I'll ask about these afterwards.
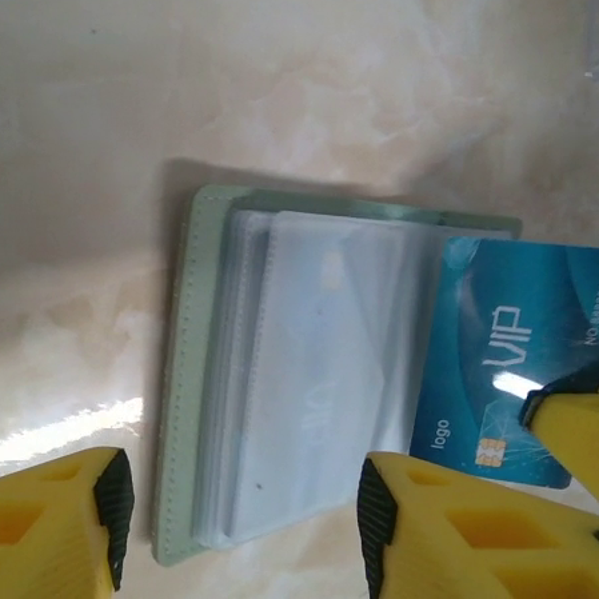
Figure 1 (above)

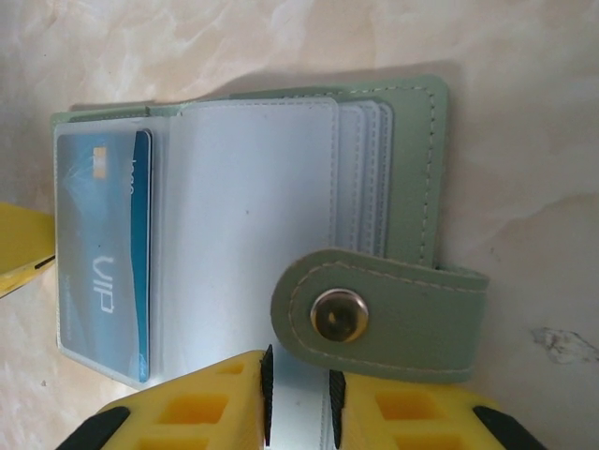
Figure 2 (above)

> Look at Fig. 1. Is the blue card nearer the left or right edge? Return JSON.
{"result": "right"}
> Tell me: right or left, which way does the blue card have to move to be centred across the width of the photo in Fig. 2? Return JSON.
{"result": "right"}
